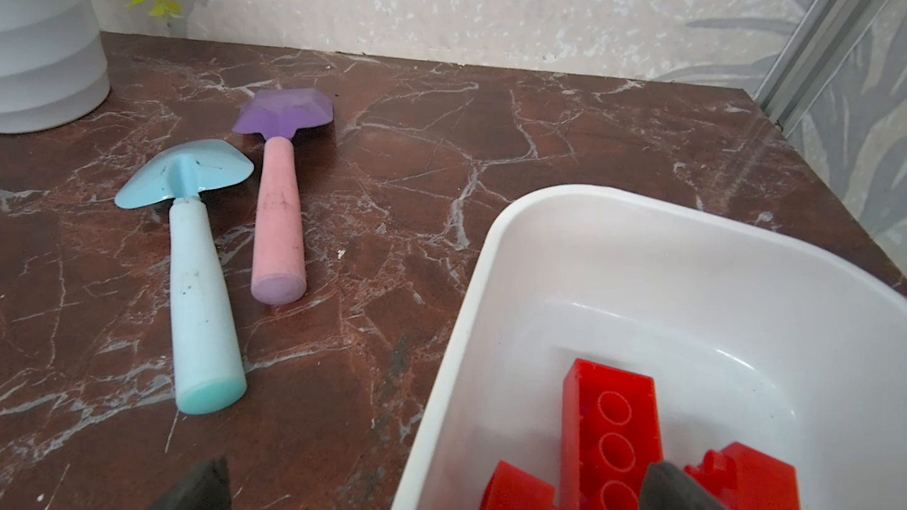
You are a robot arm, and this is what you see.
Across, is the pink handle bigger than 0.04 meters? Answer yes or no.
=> No.
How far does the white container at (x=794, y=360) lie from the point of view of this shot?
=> 0.186 meters.
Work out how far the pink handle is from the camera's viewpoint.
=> 0.199 meters.
